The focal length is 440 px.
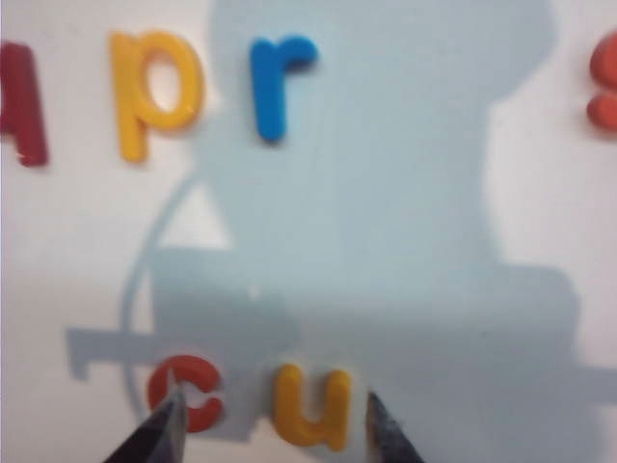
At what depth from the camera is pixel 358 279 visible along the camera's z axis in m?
0.123

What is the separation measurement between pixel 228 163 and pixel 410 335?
0.070 meters

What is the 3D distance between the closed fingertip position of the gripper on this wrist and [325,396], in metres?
0.040

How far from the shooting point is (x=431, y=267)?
119 millimetres

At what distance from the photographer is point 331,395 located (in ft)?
0.424

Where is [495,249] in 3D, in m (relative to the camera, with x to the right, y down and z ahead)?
(0.048, 0.005, 0.116)

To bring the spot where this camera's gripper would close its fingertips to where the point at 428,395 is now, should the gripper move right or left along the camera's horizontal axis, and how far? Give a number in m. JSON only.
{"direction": "right", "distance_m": 0.042}

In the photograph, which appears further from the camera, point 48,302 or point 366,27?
point 48,302

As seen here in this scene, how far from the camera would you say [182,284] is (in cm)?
13.0

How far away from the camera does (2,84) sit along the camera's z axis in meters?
0.119

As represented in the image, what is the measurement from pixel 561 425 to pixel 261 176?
111 mm

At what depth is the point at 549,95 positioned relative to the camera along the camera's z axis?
4.14 inches

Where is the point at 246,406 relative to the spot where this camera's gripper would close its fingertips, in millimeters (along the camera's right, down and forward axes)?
(-12, 18, 42)

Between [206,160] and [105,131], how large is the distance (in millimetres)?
29

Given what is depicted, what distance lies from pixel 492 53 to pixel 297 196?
0.059 meters

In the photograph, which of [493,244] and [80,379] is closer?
[493,244]

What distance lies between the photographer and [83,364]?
0.141 m

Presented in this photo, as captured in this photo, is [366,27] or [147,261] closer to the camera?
[366,27]

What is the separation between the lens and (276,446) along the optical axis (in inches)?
5.50

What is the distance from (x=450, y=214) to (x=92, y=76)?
10.2 centimetres

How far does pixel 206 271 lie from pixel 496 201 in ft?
0.269

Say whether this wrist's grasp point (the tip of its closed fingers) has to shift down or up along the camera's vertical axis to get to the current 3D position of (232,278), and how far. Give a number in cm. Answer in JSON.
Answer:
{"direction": "up", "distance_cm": 2.3}

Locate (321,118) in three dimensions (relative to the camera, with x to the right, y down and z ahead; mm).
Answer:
(2, -29, 113)

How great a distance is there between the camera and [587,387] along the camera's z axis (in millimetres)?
123

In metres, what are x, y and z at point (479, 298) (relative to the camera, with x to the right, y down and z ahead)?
(0.045, 0.019, 0.120)
